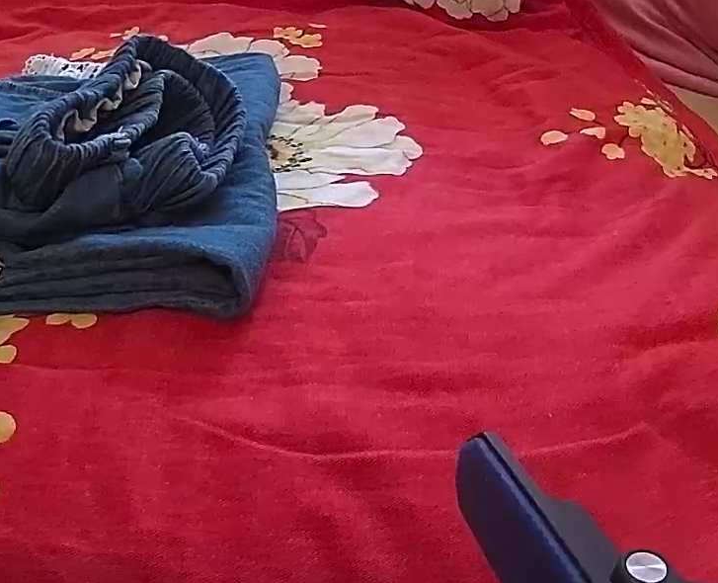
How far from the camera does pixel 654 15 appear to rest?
47.9 centimetres

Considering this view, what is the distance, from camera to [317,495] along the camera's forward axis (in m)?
0.154

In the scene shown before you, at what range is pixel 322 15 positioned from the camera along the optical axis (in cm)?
51.7

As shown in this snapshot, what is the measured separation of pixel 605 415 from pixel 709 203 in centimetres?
17.7

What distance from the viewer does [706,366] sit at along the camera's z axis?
0.193m

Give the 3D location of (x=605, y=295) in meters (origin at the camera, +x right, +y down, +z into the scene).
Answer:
(0.097, 0.002, 0.223)

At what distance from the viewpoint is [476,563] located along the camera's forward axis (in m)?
0.146

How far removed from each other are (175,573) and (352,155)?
0.757 ft

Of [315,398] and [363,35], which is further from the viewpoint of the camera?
[363,35]

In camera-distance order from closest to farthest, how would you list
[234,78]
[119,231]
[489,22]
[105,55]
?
[119,231], [234,78], [105,55], [489,22]

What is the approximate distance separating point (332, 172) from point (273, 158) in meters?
0.033

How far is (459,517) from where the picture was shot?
15.3 centimetres

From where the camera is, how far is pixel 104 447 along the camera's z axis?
157 millimetres

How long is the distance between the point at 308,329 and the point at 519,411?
2.93 inches

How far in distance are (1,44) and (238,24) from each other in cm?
24.3

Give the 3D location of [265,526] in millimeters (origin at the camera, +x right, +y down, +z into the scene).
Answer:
(-22, 61, 147)

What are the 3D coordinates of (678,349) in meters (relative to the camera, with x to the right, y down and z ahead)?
(0.118, 0.021, 0.198)

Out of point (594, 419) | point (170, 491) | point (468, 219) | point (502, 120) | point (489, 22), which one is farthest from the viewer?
point (489, 22)

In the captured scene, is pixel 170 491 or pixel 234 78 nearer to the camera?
pixel 170 491

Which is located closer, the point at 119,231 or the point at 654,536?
the point at 654,536

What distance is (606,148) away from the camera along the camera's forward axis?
33.0 centimetres

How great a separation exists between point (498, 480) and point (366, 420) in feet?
0.244

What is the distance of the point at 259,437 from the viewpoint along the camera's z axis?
0.544 feet
